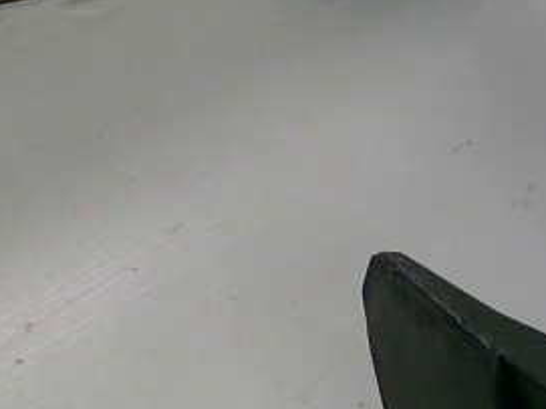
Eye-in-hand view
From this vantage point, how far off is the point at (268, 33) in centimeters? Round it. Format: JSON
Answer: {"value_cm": 58}
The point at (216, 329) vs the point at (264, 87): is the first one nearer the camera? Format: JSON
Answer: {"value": true}
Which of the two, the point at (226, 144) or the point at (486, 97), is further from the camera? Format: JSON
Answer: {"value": "point at (486, 97)"}
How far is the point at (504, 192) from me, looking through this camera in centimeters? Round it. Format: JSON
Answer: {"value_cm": 53}
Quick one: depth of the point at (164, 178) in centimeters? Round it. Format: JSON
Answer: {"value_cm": 48}
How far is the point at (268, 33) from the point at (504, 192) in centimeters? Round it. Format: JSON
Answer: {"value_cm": 20}
